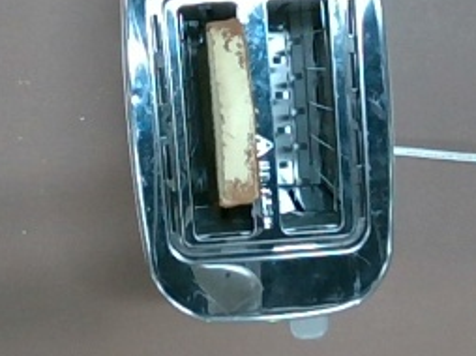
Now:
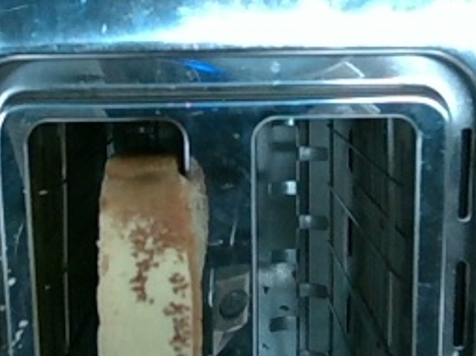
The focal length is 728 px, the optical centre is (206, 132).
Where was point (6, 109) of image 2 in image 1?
[167, 1]
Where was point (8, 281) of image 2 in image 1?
[169, 74]
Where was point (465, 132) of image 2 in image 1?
out of view
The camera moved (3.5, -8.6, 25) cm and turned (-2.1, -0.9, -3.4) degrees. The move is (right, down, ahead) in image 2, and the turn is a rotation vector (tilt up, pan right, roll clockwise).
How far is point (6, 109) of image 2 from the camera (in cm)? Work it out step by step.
Same point in image 1: (167, 1)
Lens distortion: small
Without the rotation = (167, 1) rotated by (2.1, 0.9, 3.4) degrees = (187, -28)
Shift in x = 187 - 6 = 181 px
Pixels from centre = 187 - 206 = -19 px
Depth = (focal length · move right - pixels from centre · move ahead) / shift = (728 · 3.5 - (-19) · 25) / 181 = (2548 - (-475)) / 181 = 3023 / 181 = 16.7 cm
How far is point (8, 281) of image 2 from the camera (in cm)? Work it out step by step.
Same point in image 1: (169, 74)
Lens distortion: small
Without the rotation = (169, 74) rotated by (2.1, 0.9, 3.4) degrees = (185, 45)
Shift in y = 45 - 281 = -236 px
Pixels from centre = 45 - 132 = -87 px
Depth = (focal length · move down - pixels from centre · move ahead) / shift = (728 · (-8.6) - (-87) · 25) / (-236) = (-6260.8 - (-2175)) / (-236) = -4085.8 / (-236) = 17.3 cm
